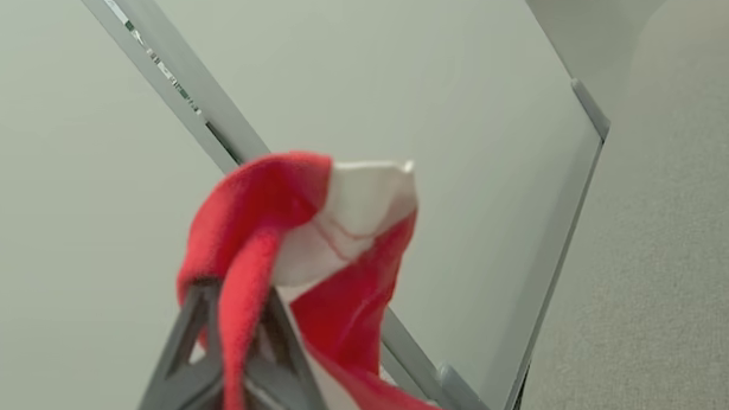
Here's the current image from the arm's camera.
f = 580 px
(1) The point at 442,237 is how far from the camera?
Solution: Roughly 99.2 centimeters from the viewpoint.
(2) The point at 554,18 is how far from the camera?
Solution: Roughly 313.6 centimeters from the viewpoint.
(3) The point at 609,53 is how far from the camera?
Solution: Roughly 243.5 centimeters from the viewpoint.
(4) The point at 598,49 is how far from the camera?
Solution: Roughly 255.5 centimeters from the viewpoint.
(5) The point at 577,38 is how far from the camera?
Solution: Roughly 278.9 centimeters from the viewpoint.
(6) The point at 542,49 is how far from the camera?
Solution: Roughly 147.6 centimeters from the viewpoint.
